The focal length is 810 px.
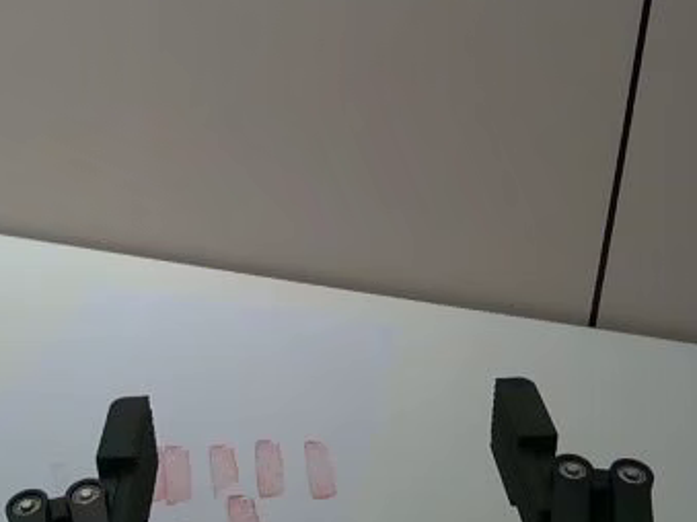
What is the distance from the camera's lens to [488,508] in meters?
0.40

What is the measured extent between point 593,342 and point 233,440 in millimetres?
242

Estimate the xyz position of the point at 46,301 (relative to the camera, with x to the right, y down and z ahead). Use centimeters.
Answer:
(-20.5, 2.7, 54.0)

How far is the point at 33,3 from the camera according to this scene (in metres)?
0.54

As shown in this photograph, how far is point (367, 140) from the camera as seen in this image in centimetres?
53.1

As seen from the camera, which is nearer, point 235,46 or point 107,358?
point 107,358

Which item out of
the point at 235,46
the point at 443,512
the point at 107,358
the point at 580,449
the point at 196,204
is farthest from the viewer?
the point at 196,204

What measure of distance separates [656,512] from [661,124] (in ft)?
0.72

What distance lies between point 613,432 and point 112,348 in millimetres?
295

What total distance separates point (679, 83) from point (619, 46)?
0.04 m

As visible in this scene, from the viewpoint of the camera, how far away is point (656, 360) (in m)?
0.52

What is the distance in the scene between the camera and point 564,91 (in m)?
0.49

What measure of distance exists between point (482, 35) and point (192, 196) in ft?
0.77

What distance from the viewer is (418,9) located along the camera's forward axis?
19.08 inches

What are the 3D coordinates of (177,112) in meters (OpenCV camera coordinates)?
(-0.119, -0.104, 0.552)

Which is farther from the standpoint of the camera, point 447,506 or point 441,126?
point 441,126

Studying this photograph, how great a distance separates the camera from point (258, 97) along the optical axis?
1.751ft

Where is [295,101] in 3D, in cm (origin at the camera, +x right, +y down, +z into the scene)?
(-3.6, -10.6, 53.0)

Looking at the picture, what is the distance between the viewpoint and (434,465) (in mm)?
424

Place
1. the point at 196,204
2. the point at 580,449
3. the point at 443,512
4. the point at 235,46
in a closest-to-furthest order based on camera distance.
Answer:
the point at 443,512, the point at 580,449, the point at 235,46, the point at 196,204

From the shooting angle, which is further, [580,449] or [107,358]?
[107,358]

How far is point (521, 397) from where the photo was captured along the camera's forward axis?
16.4 cm

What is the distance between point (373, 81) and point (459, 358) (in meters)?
0.18
